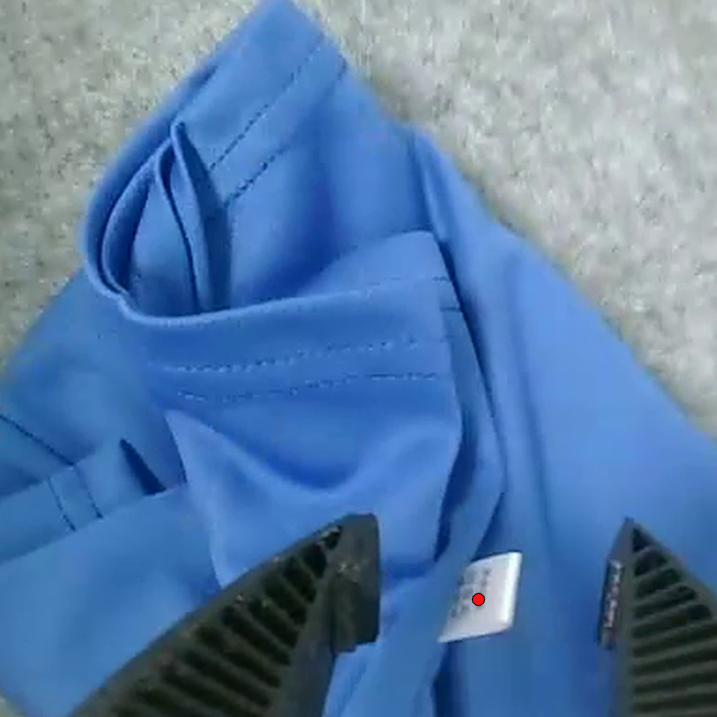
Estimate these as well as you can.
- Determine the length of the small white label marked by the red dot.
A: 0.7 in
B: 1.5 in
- A
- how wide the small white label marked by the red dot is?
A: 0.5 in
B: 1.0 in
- A
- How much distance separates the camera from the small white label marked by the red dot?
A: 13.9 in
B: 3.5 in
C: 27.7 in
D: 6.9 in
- D
